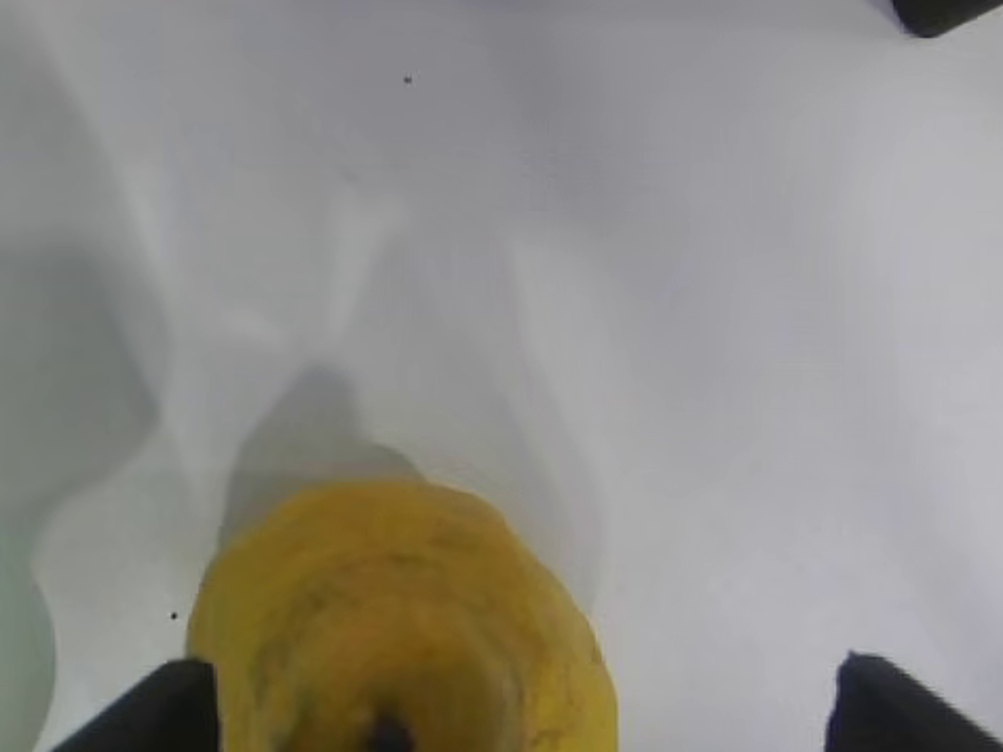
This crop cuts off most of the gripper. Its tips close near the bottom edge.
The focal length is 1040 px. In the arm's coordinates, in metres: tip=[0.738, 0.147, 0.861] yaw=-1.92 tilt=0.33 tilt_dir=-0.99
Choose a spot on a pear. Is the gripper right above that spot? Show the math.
Pear: pixel (402, 717)
Spot straight below the gripper: (514, 716)
Offset right in the picture ≈ -0.015 m
Offset up in the picture ≈ 0.003 m
Picture right, in the arm's axes = (cos(yaw), sin(yaw)) = (cos(-1.92), sin(-1.92)) = (-0.342, -0.940)
Picture up, in the arm's axes = (-sin(yaw), cos(yaw)) = (0.940, -0.342)
Move = offset right × picture right + offset up × picture up = -0.015 × (-0.342, -0.940) + 0.003 × (0.940, -0.342) = (0.008, 0.013) m
Target = tip + move = (0.738, 0.147) + (0.008, 0.013) = (0.746, 0.160) m
Length of the move = √(0.008² + 0.013²) = 0.015 m
Lined up (within 0.02 m)? 0.015 < 0.02, so yes
